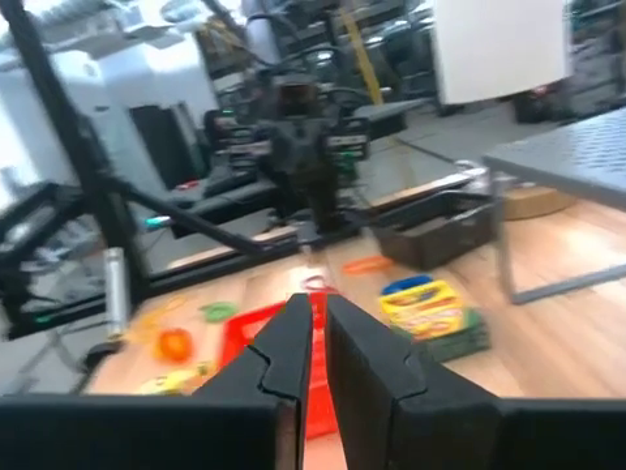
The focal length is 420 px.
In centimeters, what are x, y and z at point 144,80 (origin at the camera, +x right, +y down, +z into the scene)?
(-126.9, -115.9, 309.1)

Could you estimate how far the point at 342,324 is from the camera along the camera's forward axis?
0.09 m

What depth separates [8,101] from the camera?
2.93 meters

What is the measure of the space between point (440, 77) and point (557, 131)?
27.8cm

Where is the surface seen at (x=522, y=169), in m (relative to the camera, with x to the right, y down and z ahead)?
(0.151, -0.048, 0.319)

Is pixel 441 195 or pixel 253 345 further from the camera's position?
pixel 441 195

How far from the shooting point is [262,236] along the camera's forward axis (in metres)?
0.86

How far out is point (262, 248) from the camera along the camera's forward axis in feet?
2.46

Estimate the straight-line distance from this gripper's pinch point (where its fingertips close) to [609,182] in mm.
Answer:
215

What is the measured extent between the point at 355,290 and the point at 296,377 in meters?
0.50

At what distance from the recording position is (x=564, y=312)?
40.1 centimetres

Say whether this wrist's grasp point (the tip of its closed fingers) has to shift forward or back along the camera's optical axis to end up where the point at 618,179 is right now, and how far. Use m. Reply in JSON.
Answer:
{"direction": "forward", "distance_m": 0.134}

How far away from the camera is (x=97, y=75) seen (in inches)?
119.43

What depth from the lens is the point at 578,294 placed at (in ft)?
1.38

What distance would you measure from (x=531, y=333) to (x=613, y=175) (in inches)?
7.14

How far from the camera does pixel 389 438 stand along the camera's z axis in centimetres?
6.4

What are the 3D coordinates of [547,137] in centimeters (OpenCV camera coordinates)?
(19.4, -8.1, 36.7)

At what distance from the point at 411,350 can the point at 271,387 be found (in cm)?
2.8

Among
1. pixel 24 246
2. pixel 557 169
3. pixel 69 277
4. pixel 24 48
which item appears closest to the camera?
pixel 557 169

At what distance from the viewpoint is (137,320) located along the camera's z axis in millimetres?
664

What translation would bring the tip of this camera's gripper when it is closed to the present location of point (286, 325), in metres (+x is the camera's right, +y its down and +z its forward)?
(-0.007, -0.001, -0.026)

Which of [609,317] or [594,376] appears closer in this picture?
[594,376]

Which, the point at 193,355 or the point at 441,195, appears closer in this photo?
the point at 193,355

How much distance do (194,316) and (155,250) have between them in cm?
28.0

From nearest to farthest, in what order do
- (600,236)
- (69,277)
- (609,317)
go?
(609,317) → (600,236) → (69,277)

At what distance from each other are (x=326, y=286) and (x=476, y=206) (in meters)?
0.24

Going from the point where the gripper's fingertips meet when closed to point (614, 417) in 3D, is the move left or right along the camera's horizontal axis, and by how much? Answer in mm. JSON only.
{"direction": "right", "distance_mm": 23}
